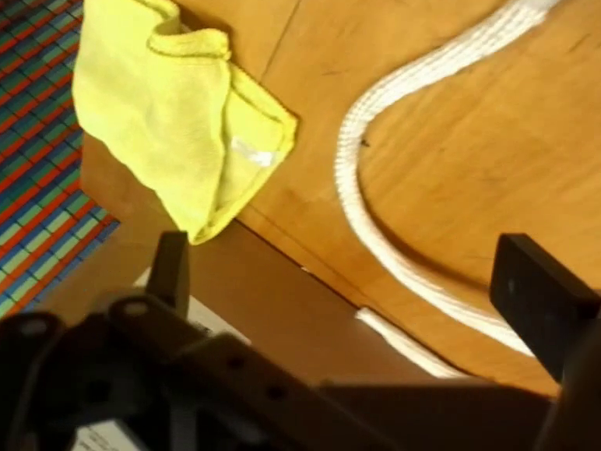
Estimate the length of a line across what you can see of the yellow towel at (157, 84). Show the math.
True size ≈ 18.3 cm
Opposite edges: (84, 7), (257, 189)
Size in the image = sqrt((257 - 84)^2 + (189 - 7)^2) = 251 px
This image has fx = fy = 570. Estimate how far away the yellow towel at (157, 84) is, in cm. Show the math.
Distance from the camera = focal length * true size / size in the image = 570 * 18.3 / 251 = 41.6 cm
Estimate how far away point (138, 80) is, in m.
0.41
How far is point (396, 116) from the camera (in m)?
0.32
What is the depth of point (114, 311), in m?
0.11
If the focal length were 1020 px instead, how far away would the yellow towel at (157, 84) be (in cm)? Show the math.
Distance from the camera = focal length * true size / size in the image = 1020 * 18.3 / 251 = 74.4 cm
